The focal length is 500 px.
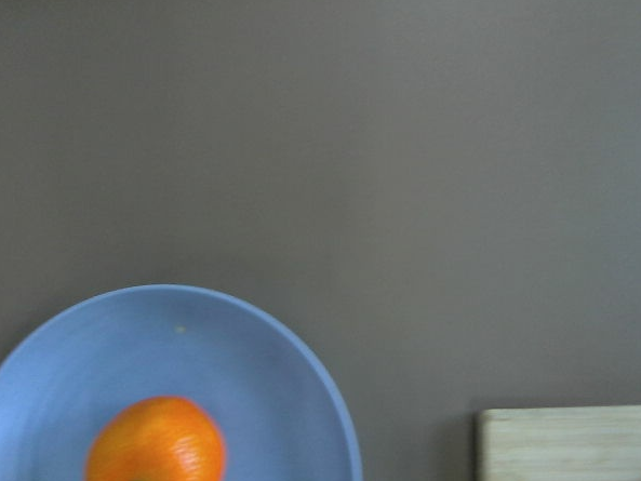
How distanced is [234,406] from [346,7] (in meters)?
0.253

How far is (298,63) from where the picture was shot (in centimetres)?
30.9

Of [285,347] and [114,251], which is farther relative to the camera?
[114,251]

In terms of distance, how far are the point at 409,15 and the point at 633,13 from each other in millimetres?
137

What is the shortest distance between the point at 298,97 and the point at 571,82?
166 mm

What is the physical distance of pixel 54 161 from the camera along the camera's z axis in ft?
1.032

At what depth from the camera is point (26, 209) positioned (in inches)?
12.39

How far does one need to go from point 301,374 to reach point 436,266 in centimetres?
10.2

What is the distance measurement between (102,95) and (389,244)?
0.203 meters

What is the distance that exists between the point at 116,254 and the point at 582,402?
0.963ft

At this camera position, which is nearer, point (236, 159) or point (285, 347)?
point (285, 347)

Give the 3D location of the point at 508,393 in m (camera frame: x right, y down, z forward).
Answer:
(0.111, 0.091, 0.295)

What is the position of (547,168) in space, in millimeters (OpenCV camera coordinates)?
(137, -44, 299)

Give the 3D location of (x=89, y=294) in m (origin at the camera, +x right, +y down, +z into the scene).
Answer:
(-0.143, 0.033, 0.311)

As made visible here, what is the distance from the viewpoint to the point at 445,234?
0.988 ft

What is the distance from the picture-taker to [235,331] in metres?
0.292

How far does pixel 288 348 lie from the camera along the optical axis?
0.282 m

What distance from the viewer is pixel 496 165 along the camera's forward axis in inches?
11.84

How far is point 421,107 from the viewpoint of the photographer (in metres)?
0.304

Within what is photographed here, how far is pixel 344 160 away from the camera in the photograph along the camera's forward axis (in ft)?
1.002
